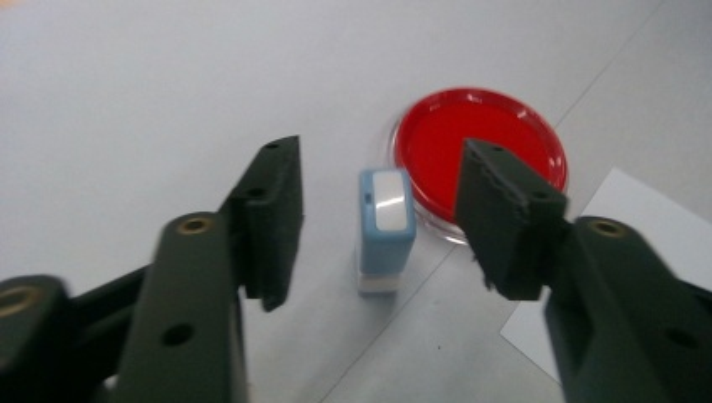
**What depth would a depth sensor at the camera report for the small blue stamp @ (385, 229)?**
It's roughly 10.8 cm from the lens.

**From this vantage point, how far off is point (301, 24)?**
Its depth is about 21.9 cm.

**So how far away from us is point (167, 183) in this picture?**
Looks like 16.5 cm.

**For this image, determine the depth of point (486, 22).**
Looks like 22.5 cm.

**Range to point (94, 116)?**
Its depth is about 18.2 cm.

